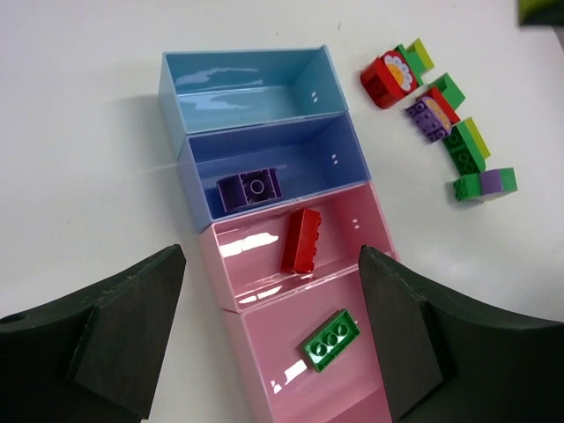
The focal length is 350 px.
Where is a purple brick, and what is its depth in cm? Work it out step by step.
Pixel: (490, 178)
Opposite edges: (489, 170), (493, 193)
Span in the image = √((493 − 489)² + (193 − 170)²) = 23 px
True span ≈ 3.2 cm
Distance = focal length × true span / span in the image = 350 × 3.2 / 23 = 48.7 cm
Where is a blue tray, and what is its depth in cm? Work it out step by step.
Pixel: (212, 90)
Opposite edges: (161, 107), (331, 62)
Span in the image = √((331 − 161)² + (107 − 62)²) = 176 px
True span ≈ 17.6 cm
Distance = focal length × true span / span in the image = 350 × 17.6 / 176 = 35.0 cm
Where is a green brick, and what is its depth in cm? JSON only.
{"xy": [339, 330], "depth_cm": 36.2}
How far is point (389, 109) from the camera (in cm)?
47.8
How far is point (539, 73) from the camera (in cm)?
65.8
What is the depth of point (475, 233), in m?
0.495
